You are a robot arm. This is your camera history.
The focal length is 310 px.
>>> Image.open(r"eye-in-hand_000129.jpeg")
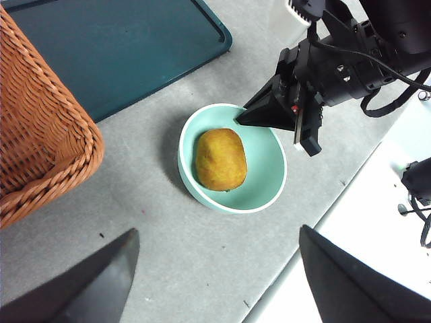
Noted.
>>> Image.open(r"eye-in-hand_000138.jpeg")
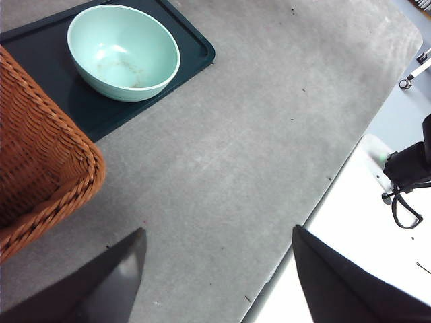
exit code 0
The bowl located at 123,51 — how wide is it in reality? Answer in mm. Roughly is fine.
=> approximately 121 millimeters
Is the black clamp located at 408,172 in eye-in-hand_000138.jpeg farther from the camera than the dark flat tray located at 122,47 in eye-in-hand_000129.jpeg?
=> yes
